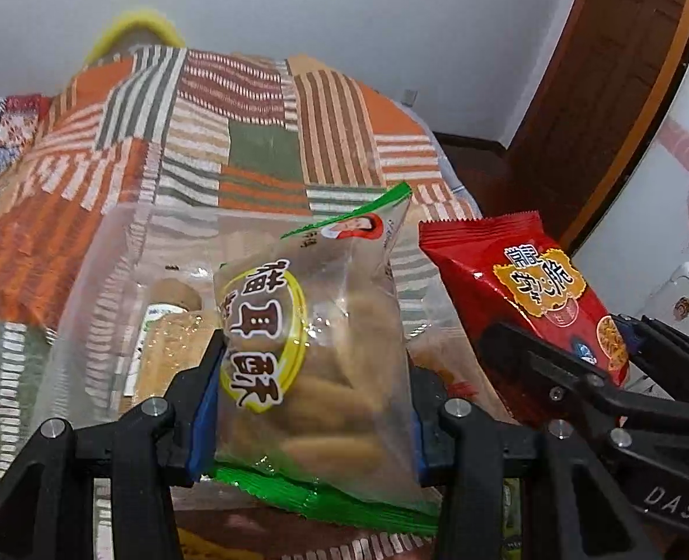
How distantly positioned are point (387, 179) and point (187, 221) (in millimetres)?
303

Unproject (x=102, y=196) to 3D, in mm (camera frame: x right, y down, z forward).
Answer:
(-247, -82, 300)

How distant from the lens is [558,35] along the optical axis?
144.4 centimetres

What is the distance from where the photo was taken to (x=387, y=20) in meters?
1.249

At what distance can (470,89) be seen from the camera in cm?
170.2

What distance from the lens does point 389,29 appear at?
1286 millimetres

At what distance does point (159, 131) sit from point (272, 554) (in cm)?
43.0

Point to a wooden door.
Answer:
(617,45)

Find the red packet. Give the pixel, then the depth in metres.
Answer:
[536,290], 0.134 metres

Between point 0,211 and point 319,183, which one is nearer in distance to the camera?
point 0,211

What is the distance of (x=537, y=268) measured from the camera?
0.144 m

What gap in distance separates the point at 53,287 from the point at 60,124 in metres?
0.349

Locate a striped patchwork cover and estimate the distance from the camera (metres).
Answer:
(249,132), 0.454 metres

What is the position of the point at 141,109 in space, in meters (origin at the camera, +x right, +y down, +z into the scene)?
(-0.250, -0.210, 0.358)

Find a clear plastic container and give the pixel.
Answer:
[115, 290]

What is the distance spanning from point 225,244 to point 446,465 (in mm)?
299

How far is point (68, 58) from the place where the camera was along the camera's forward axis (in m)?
0.841

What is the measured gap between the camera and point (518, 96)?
1.844 meters

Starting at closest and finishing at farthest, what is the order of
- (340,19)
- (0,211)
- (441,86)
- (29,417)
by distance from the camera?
(29,417) → (0,211) → (340,19) → (441,86)

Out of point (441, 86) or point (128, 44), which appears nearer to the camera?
point (128, 44)

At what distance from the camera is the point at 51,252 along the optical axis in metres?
0.221
